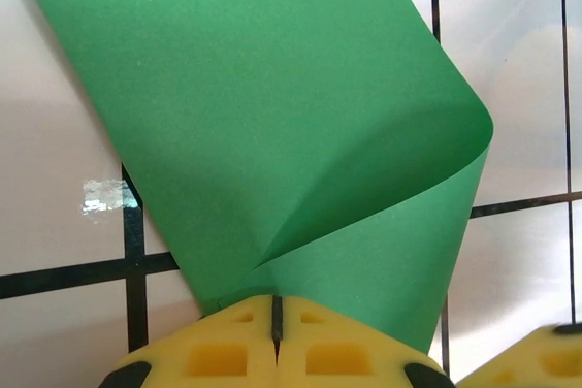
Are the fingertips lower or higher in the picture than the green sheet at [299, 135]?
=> lower
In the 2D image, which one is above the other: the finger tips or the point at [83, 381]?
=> the finger tips
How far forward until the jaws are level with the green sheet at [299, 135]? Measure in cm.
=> 2.5 centimeters
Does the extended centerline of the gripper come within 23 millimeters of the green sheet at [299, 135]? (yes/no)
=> no
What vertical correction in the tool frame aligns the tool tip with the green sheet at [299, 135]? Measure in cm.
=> up 3.5 centimeters
